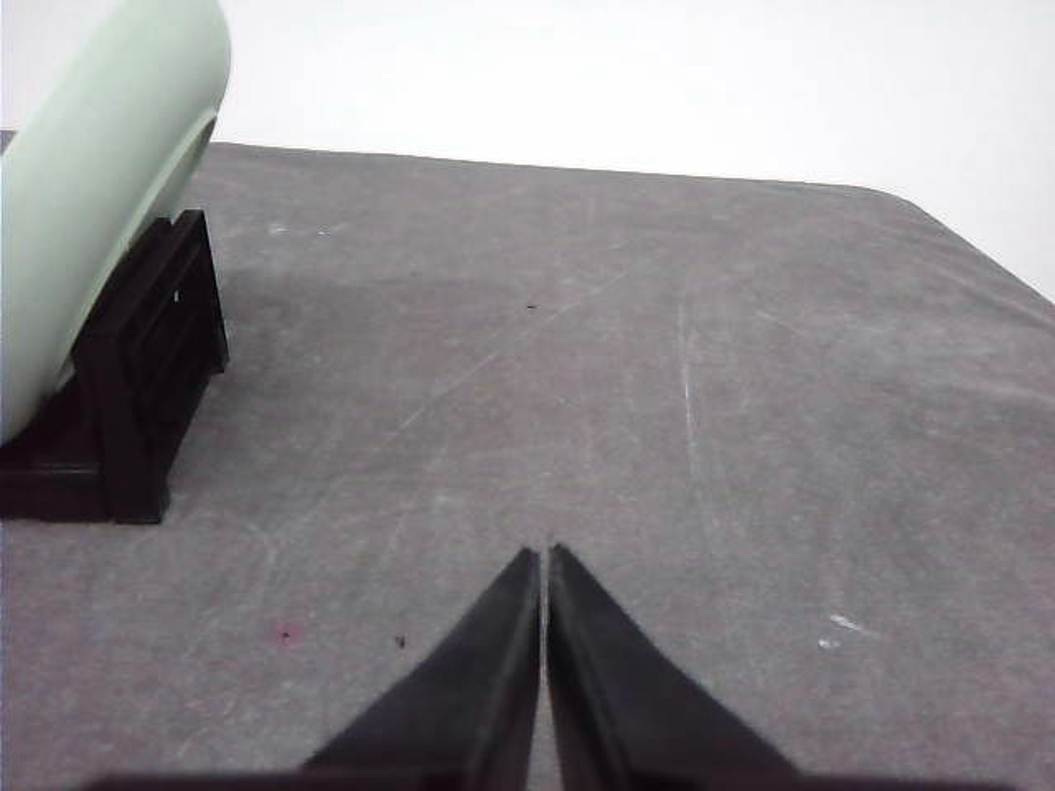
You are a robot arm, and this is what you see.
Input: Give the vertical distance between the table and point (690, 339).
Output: 0.0 cm
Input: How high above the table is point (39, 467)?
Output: 2.4 cm
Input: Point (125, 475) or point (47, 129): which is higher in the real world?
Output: point (47, 129)
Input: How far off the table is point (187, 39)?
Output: 16.0 cm
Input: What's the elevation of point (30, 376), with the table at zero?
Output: 7.5 cm
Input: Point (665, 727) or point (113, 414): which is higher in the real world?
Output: point (665, 727)
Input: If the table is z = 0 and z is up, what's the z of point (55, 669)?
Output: 0.0 cm
